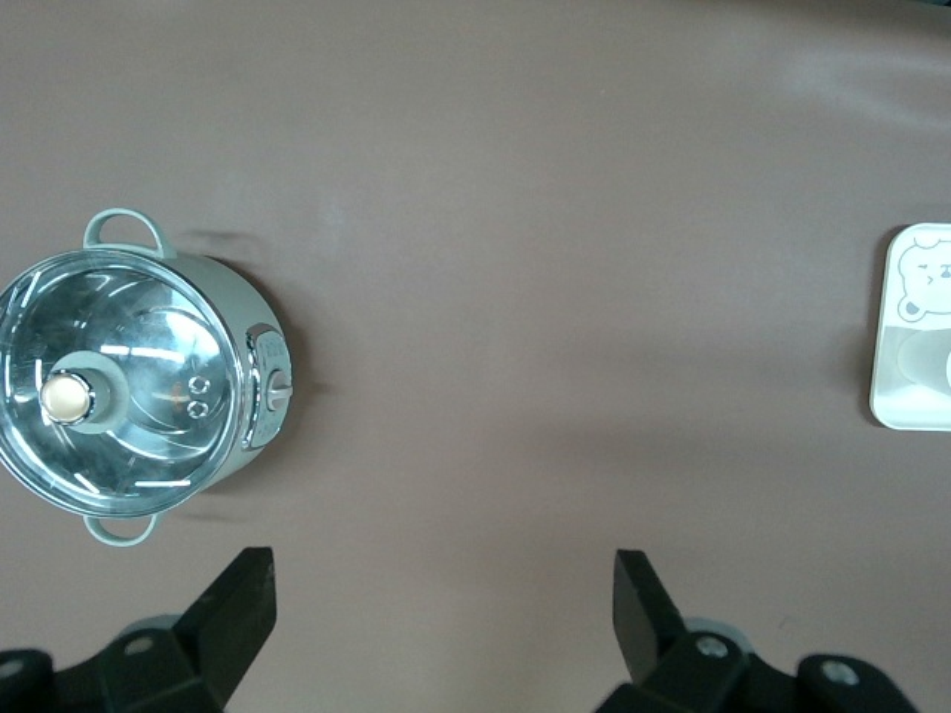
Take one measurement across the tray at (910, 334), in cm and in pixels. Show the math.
Physical size ≈ 21.9 cm
Opposite edges: (910, 226), (910, 430)
Size in pixels = 430 - 226 = 204 px
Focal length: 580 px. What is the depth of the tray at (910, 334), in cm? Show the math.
Distance = focal length · physical size / size in pixels = 580 · 21.9 / 204 = 62.3 cm
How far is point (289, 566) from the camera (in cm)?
66.5
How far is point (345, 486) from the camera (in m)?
0.652
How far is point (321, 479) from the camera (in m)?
0.651
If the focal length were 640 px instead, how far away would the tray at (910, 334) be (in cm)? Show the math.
Distance = focal length · physical size / size in pixels = 640 · 21.9 / 204 = 68.7 cm
